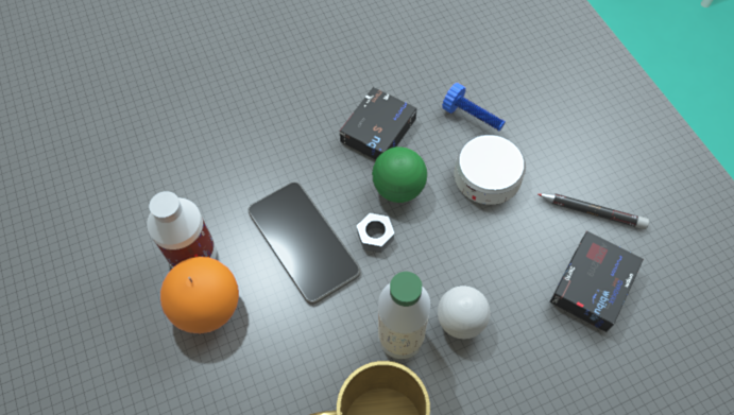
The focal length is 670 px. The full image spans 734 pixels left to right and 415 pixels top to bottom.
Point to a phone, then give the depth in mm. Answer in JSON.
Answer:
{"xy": [304, 242], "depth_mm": 795}

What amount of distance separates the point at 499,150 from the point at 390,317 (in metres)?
0.287

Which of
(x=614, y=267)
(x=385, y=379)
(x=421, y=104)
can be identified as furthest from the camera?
(x=421, y=104)

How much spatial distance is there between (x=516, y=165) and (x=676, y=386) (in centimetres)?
30.3

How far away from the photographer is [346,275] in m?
0.774

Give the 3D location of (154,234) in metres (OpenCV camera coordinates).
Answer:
(-0.222, 0.028, 0.713)

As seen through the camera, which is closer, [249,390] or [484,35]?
[249,390]

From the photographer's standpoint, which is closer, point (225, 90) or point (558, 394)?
point (558, 394)

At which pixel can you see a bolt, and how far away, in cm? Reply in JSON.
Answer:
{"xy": [470, 107], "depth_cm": 86.7}

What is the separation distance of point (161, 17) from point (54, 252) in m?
0.378

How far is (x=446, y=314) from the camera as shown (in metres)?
0.710

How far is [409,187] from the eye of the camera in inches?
30.75

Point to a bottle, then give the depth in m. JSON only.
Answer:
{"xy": [403, 315], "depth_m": 0.634}

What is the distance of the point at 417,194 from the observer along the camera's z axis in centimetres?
79.9

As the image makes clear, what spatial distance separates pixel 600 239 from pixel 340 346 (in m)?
0.321

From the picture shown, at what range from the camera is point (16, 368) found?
2.419ft

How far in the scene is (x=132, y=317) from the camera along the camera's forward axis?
0.763 meters

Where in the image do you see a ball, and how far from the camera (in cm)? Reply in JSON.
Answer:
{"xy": [399, 174], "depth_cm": 77.5}

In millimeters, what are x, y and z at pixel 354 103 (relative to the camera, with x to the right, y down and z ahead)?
(-17, -139, 903)

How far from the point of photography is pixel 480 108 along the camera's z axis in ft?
2.841

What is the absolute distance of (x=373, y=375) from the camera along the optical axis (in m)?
0.665
